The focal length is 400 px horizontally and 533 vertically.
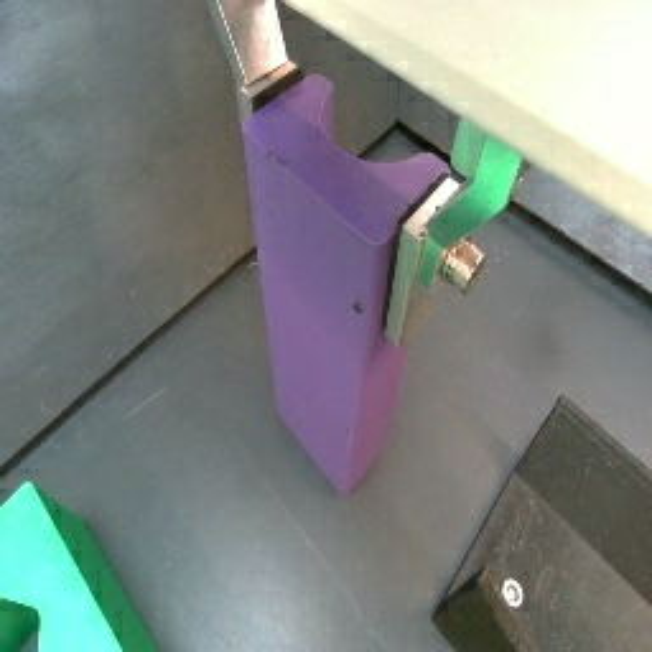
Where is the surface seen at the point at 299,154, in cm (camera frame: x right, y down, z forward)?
(-0.6, -3.9, 12.0)

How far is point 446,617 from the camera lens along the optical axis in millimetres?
177

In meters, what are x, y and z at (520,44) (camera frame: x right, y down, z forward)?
(0.033, -0.034, 0.064)

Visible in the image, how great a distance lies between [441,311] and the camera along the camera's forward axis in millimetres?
280

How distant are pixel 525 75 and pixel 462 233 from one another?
38 mm

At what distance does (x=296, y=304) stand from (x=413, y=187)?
0.059 metres

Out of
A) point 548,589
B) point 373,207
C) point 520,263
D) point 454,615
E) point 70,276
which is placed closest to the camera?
point 373,207

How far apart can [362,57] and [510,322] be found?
0.207 metres

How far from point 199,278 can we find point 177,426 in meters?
0.080

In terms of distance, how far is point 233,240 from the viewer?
0.291 meters

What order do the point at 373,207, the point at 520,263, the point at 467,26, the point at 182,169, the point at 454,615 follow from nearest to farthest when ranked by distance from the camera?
the point at 467,26 → the point at 373,207 → the point at 454,615 → the point at 182,169 → the point at 520,263

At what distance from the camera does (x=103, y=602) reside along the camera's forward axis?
16.5 cm

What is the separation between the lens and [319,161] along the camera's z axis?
119 mm

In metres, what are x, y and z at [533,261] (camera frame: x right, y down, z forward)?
(0.163, -0.037, 0.299)

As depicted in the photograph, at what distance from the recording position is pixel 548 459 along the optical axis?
0.211m

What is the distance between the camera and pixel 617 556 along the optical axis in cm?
19.7

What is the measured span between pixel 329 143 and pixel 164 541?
18.3 centimetres

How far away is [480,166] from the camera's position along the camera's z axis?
9.1 cm

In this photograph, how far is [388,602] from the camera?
20.0 cm

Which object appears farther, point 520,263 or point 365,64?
point 365,64

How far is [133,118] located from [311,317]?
0.185 m

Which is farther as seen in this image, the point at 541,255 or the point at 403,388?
the point at 541,255

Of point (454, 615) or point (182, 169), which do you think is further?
point (182, 169)
